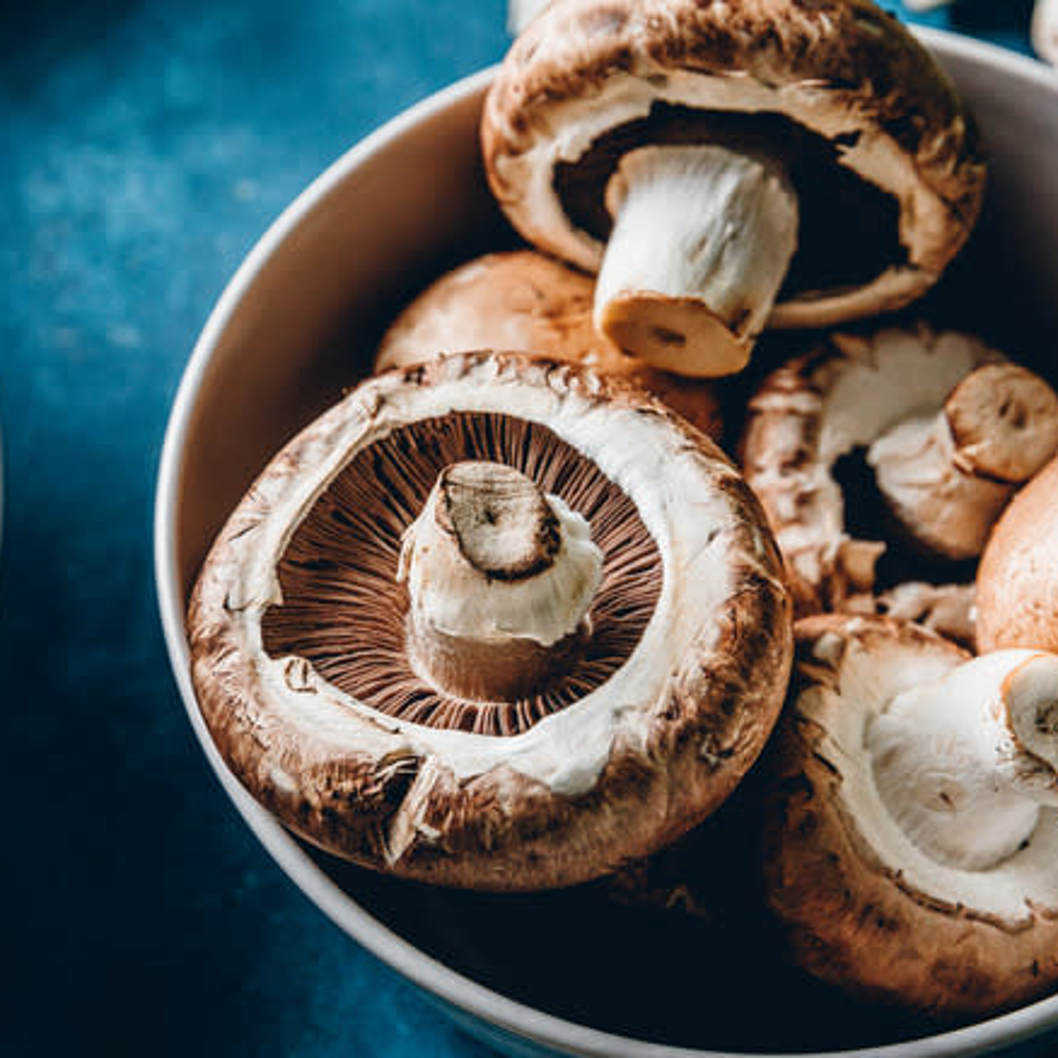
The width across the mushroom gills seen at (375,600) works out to 5 cm.
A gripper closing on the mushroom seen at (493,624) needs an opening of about 7 cm.
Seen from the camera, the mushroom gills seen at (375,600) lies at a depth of 25 cm.
